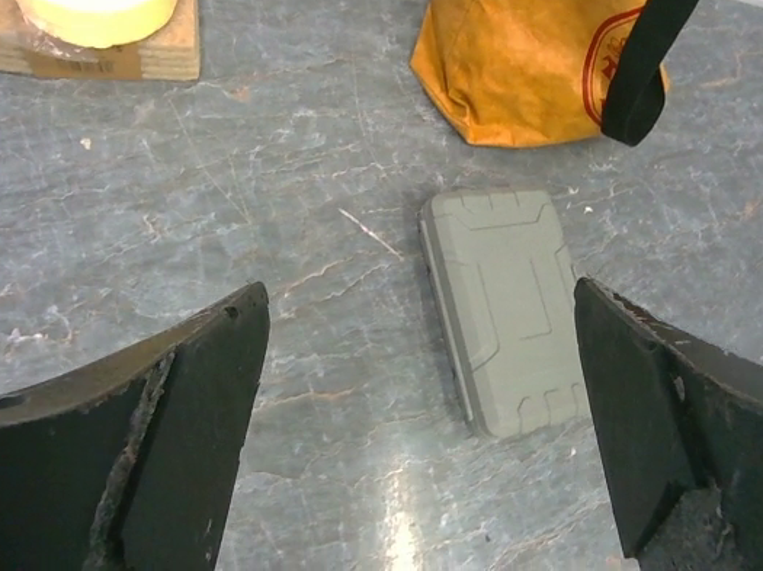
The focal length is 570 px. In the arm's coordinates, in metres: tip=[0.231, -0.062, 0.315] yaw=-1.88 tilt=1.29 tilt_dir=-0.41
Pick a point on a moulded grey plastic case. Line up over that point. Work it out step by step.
Moulded grey plastic case: pixel (499, 262)
Where the gripper would land: (284, 407)
Gap right in the image ≈ 0.155 m
Gap up in the image ≈ 0.114 m
Image right, in the arm's axes = (cos(yaw), sin(yaw)) = (cos(-1.88), sin(-1.88)) = (-0.304, -0.953)
Image up, in the arm's axes = (-sin(yaw), cos(yaw)) = (0.953, -0.304)
Move = gap right × image right + gap up × image up = 0.155 × (-0.304, -0.953) + 0.114 × (0.953, -0.304) = (0.062, -0.182) m
Goal = tip + move = (0.231, -0.062) + (0.062, -0.182) = (0.293, -0.244) m
Distance to move = √(0.062² + (-0.182)²) = 0.192 m
Lined up already (within 0.02 m)? 0.192 ≥ 0.02, so no
